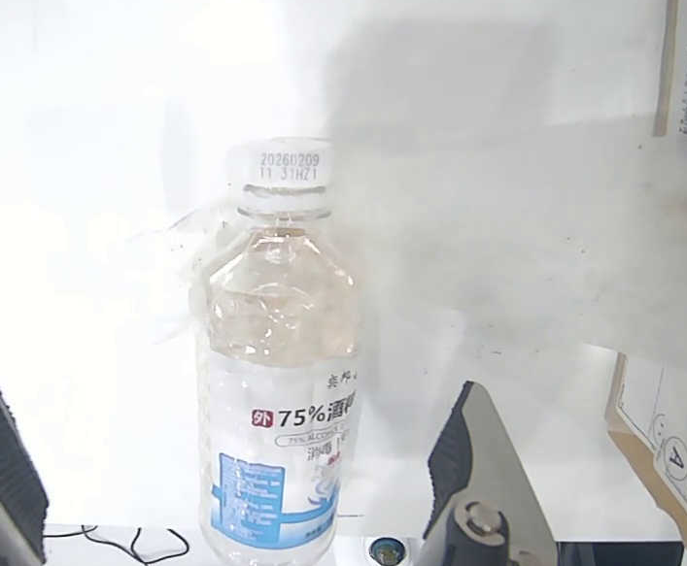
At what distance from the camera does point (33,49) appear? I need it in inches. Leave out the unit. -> 6.6
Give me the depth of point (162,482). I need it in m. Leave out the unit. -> 0.250
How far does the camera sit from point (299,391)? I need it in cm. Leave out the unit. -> 15.3
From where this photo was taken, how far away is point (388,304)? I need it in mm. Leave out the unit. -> 209
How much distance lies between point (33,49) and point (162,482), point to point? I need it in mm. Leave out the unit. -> 226
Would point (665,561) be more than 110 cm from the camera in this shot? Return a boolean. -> False
